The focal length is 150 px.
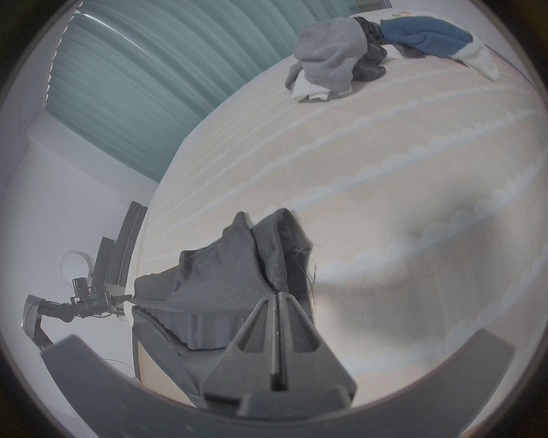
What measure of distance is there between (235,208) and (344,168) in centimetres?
15.7

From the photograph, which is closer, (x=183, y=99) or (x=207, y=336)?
(x=207, y=336)

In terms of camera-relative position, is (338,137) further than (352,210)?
Yes

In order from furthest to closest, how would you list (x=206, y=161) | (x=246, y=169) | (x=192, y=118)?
(x=192, y=118) → (x=206, y=161) → (x=246, y=169)

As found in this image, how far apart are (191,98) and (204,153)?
1165 mm

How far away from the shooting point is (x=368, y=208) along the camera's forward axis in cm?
11.7

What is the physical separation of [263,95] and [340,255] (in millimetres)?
545

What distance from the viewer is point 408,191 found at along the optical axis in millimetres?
100

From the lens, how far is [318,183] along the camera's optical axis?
0.513 feet

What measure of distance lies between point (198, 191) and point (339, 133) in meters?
0.324

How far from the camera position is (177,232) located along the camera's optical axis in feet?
1.059

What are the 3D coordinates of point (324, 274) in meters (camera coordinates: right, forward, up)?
(0.043, 0.118, -0.047)

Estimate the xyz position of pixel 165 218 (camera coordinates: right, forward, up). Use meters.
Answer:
(-0.366, 0.432, 0.002)

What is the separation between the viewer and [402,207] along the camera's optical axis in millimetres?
99

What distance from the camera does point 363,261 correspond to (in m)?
0.105

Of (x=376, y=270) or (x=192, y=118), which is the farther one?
(x=192, y=118)

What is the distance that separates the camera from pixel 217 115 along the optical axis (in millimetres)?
679

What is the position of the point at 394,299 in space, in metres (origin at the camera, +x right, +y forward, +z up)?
(0.087, 0.080, -0.058)

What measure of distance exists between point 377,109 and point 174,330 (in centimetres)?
47.2

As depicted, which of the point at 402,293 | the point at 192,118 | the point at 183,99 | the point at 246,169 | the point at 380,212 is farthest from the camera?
the point at 192,118

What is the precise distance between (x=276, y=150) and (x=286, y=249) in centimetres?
16.6

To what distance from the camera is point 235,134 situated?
1.181 feet

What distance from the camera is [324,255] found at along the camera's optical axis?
124 millimetres
